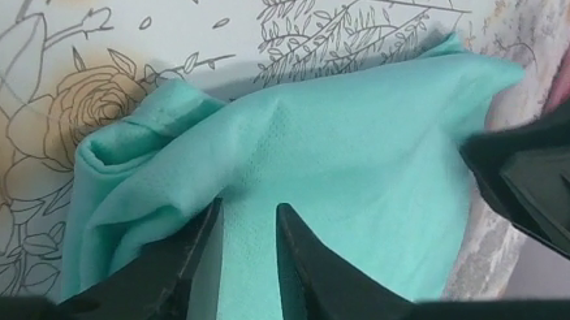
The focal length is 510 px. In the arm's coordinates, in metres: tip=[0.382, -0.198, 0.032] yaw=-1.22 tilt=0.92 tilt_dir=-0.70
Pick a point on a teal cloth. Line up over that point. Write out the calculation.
Teal cloth: at (365, 146)
Going straight down, the gripper lands at: (235, 206)
Error right in the picture ≈ 0.063 m
Error up in the picture ≈ -0.001 m
Picture right, in the arm's axes = (cos(yaw), sin(yaw)) = (cos(-1.22), sin(-1.22)) = (0.344, -0.939)
Picture up, in the arm's axes = (-sin(yaw), cos(yaw)) = (0.939, 0.344)
Move = error right × picture right + error up × picture up = 0.063 × (0.344, -0.939) + (-0.001) × (0.939, 0.344) = (0.021, -0.060) m
New position = tip + move = (0.382, -0.198) + (0.021, -0.060) = (0.403, -0.258) m
Length of the move = √(0.021² + (-0.060)²) = 0.064 m
Lined up before moving (within 0.02 m)? 0.064 ≥ 0.02, so no
